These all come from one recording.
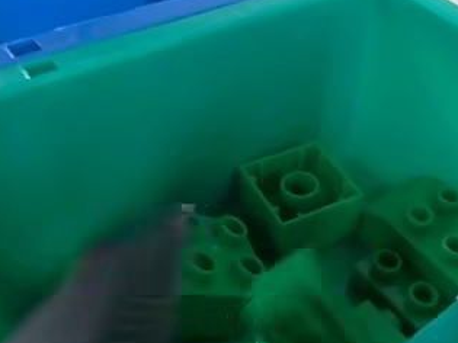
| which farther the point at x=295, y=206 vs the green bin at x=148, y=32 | point at x=295, y=206 |
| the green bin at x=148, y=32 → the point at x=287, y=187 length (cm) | 7.0 |
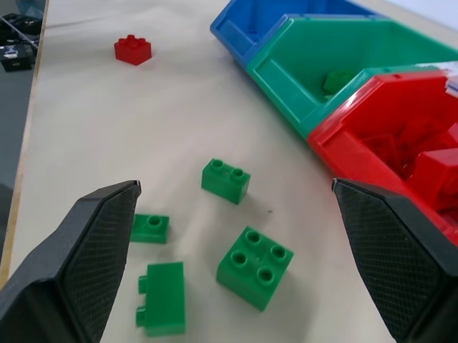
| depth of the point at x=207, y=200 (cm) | 20.4 |
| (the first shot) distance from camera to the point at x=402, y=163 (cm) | 21.0 |
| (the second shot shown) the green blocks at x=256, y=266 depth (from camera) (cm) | 15.2 |
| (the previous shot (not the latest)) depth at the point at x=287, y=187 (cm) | 19.9 |
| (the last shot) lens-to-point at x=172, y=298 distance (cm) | 13.9 |
